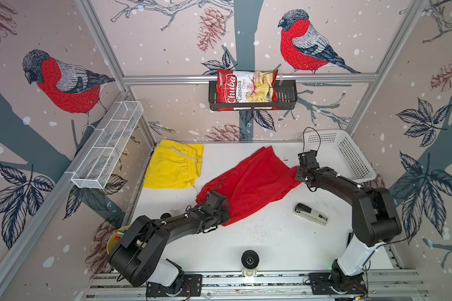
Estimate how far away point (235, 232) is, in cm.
88.4
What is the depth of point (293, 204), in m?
0.963
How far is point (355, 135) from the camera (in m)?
1.204
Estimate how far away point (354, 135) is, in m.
1.204
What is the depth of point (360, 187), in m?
0.552
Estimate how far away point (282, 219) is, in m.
0.919
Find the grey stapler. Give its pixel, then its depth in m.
(300, 209), 0.902 m
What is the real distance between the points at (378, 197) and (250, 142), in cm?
85.7
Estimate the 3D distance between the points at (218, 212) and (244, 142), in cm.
62.9
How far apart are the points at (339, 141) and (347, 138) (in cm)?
6.1
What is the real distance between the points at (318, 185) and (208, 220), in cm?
39.8
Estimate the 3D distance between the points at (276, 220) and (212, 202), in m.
0.354
